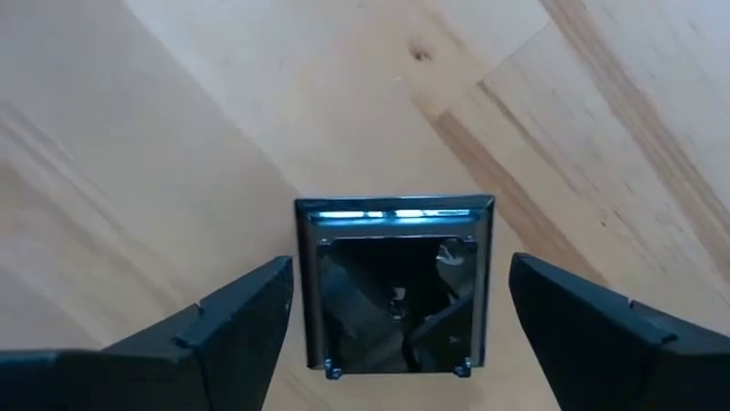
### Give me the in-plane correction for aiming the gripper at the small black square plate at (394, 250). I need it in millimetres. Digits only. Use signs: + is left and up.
[4, 4]

